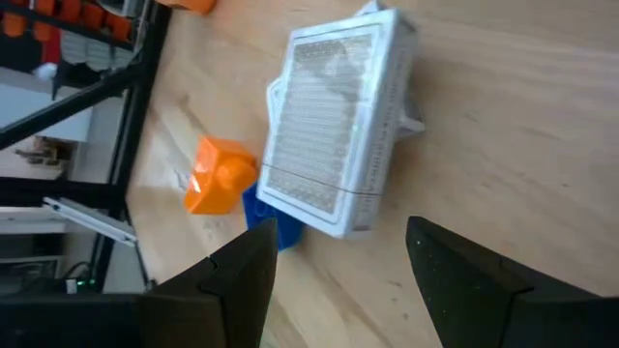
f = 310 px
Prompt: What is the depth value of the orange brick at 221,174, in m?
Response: I'd say 0.224 metres.

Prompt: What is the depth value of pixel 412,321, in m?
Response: I'd say 0.137 metres.

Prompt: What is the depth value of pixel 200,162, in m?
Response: I'd say 0.243 metres.

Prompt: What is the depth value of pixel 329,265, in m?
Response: I'd say 0.177 metres.

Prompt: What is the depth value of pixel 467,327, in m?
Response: I'd say 0.071 metres.

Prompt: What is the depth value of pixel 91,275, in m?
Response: I'd say 0.601 metres.

